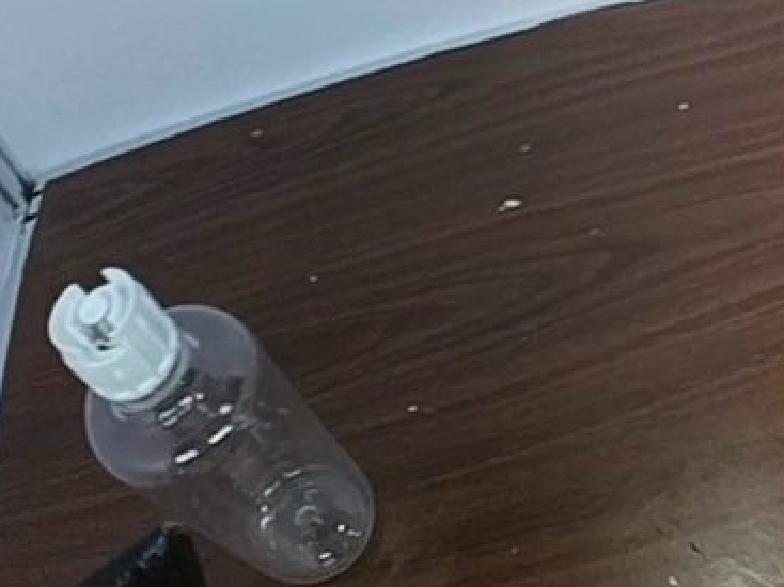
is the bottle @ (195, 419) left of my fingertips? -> Yes.
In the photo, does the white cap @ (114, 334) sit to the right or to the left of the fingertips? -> left
